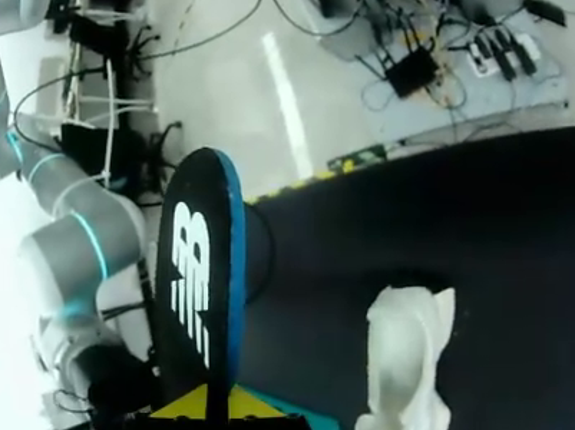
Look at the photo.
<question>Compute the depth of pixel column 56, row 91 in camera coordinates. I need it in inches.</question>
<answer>Approx. 96.4 in</answer>
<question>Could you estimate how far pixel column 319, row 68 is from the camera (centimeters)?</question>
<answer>Approx. 132.1 cm</answer>
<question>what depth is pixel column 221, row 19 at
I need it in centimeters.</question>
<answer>Approx. 179.6 cm</answer>
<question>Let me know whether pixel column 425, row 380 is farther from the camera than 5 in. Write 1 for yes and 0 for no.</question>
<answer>1</answer>
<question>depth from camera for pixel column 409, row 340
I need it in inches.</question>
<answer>Approx. 11.2 in</answer>
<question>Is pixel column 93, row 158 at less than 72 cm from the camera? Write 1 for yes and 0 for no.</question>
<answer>0</answer>
